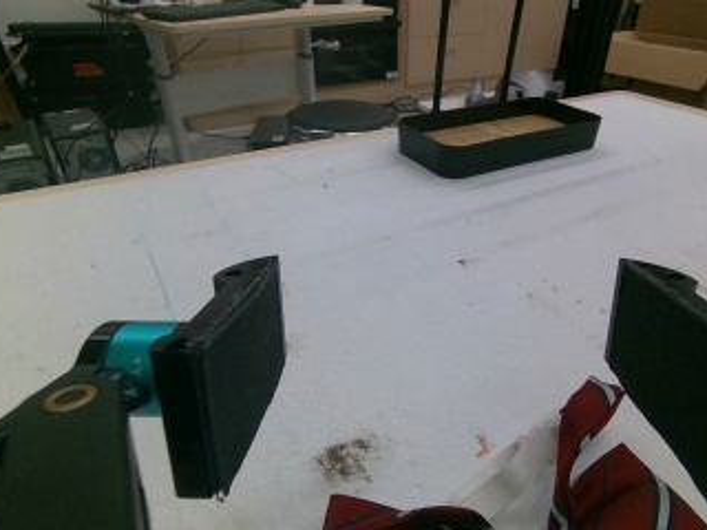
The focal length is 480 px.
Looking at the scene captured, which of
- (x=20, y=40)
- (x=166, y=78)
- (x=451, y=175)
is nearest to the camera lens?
(x=451, y=175)

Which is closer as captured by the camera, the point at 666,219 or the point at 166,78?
the point at 666,219

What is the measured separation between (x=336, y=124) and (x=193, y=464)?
125.8 centimetres

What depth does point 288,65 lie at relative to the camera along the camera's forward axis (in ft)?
6.54

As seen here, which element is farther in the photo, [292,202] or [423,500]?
[292,202]

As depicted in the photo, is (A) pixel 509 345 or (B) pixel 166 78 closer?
(A) pixel 509 345

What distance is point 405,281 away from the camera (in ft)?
0.95

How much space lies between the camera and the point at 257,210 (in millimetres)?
375

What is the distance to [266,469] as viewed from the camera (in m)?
0.19

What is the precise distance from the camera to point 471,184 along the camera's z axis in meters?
0.41

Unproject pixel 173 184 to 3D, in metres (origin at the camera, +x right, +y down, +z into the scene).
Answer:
(-0.151, -0.068, 0.420)

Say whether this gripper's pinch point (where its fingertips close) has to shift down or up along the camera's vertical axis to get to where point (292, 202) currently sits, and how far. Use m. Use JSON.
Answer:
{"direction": "up", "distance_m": 0.057}

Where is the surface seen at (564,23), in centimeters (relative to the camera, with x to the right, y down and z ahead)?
(151.9, -174.5, 330.3)

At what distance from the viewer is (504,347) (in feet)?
0.78

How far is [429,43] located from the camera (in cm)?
292.7

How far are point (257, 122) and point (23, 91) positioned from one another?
104.7 centimetres

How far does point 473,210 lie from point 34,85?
2.67 meters

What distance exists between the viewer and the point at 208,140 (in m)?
2.43

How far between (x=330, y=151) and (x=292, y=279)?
0.22 m

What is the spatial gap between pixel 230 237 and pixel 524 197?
232mm

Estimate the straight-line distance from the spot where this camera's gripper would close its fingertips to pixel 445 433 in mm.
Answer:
107

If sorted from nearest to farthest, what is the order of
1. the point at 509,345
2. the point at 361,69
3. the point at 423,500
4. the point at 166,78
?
the point at 423,500, the point at 509,345, the point at 166,78, the point at 361,69

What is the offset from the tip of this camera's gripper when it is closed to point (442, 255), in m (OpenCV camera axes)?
(0.039, -0.014, 0.200)

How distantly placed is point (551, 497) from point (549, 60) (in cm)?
385.2

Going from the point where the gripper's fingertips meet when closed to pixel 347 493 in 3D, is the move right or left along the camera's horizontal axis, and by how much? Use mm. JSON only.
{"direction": "left", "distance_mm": 22}

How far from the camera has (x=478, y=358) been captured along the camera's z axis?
0.23 metres

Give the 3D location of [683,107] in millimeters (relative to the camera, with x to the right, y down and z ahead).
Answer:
(470, -226, 636)
